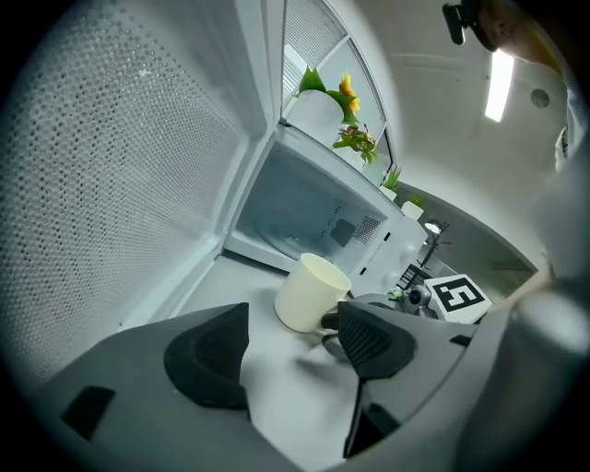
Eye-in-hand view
(1) Judging by depth only, is the cup seen at (312, 292) nearer to the viewer than pixel (173, 215)?
Solution: no
(2) Distance between pixel (193, 123) and the cup seen at (312, 292) please
Answer in a sentence.
Solution: In the real scene, pixel (193, 123) and the cup seen at (312, 292) are separated by 7.1 in, point to point.
(3) Report the depth value at pixel (323, 160). Tell me briefly.
Solution: Looking through the camera, pixel (323, 160) is about 8.4 in away.
(4) Please compute the straight-line distance between pixel (275, 201) and pixel (390, 207). Tell me briefly.
Solution: distance from pixel (275, 201) to pixel (390, 207) is roughly 13.7 in
(5) If I'm looking through this camera, how far away is pixel (193, 123)? Answer in a sentence.
Solution: The estimated depth of pixel (193, 123) from the camera is 2.1 in.
(6) Is pixel (390, 207) or pixel (408, 329) the nearer one? Answer in a sentence.
Solution: Between pixel (390, 207) and pixel (408, 329), the one that comes first in depth is pixel (408, 329).
(7) ok so pixel (275, 201) and pixel (173, 287), which one is further away from the camera in this shot
Answer in a sentence.
Solution: Of the pair pixel (275, 201) and pixel (173, 287), the one farther out is pixel (275, 201).
(8) Not the pixel distance, the real one: how far is pixel (323, 160) from pixel (173, 215)? Tell me briefly.
Solution: Going straight from pixel (323, 160) to pixel (173, 215) covers 8.6 in.
